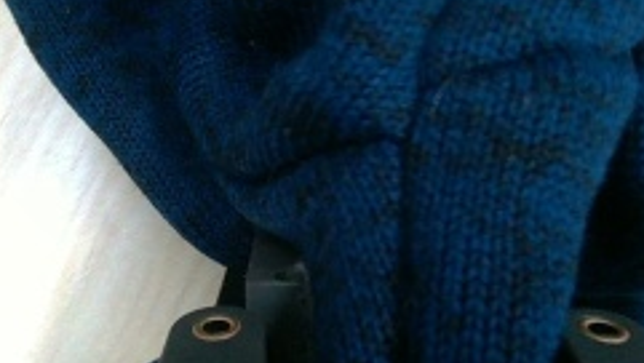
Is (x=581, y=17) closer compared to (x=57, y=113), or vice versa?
(x=581, y=17)

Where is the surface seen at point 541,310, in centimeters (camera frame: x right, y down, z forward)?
(2.6, 1.5, 6.8)

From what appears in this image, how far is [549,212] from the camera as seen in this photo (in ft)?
0.228

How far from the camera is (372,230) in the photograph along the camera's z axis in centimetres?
7.2

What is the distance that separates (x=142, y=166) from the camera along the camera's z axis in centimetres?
11.2

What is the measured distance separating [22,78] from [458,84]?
0.128 metres

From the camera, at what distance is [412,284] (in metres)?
0.070

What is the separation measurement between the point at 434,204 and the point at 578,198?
18 millimetres

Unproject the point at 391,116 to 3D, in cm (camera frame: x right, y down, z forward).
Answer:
(0.9, -0.8, 7.3)

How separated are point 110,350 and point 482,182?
11.1cm

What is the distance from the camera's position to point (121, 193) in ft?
0.500

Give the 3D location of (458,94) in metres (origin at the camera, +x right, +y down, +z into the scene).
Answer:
(0.017, -0.011, 0.073)

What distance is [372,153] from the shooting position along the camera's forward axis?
2.89 inches

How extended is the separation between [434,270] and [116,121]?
0.071m

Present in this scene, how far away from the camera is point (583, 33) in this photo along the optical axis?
0.075 metres

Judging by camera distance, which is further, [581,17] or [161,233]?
[161,233]

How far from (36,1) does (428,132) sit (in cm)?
8.2

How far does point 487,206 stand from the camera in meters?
0.069

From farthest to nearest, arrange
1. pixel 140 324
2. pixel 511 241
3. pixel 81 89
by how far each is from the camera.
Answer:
pixel 140 324 → pixel 81 89 → pixel 511 241

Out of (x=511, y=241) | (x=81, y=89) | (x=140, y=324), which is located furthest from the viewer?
(x=140, y=324)

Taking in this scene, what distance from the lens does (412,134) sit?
0.073m

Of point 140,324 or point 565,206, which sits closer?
point 565,206
